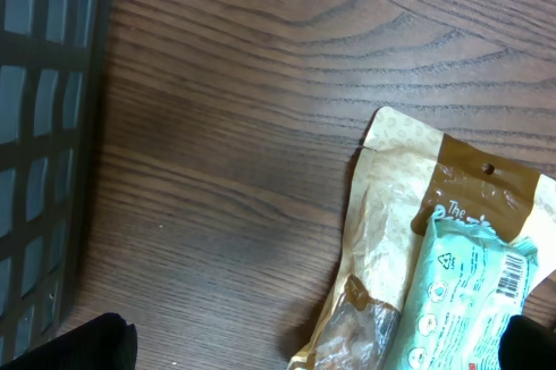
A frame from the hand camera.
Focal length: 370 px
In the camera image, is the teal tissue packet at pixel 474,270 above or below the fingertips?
In the camera image, the teal tissue packet at pixel 474,270 is above the fingertips.
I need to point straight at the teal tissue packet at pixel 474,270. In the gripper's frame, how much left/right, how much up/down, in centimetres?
It's 9.5 centimetres to the right and 5.1 centimetres down.
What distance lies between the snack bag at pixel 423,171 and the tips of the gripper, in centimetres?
14.8 centimetres.
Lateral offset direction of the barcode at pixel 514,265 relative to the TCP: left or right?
Right, judging by the image.
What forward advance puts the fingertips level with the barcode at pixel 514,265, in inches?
I'd say 4.2 inches.
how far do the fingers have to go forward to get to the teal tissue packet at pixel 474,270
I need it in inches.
Still 3.8 inches.
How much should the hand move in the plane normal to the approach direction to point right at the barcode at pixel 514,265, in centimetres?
Aligning the claw with the barcode at pixel 514,265 in the gripper's frame takes 12.2 centimetres to the right and 5.3 centimetres down.
